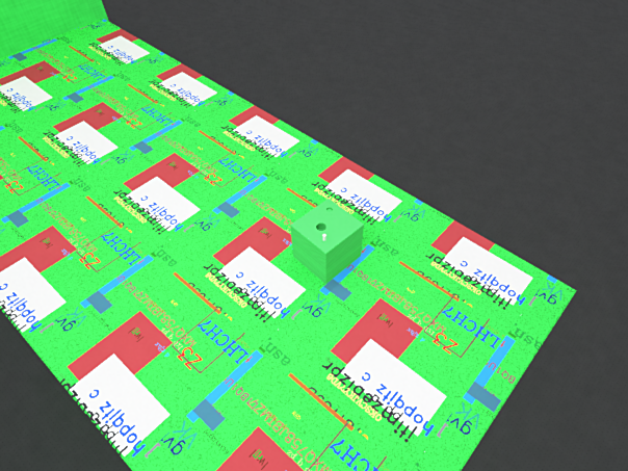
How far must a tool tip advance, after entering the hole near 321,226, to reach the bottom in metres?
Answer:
0.01 m
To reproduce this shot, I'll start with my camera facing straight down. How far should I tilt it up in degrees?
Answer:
40°
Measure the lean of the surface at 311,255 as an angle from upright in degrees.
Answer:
0°
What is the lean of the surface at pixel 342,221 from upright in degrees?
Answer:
90°
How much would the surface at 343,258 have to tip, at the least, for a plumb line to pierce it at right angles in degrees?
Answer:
90°
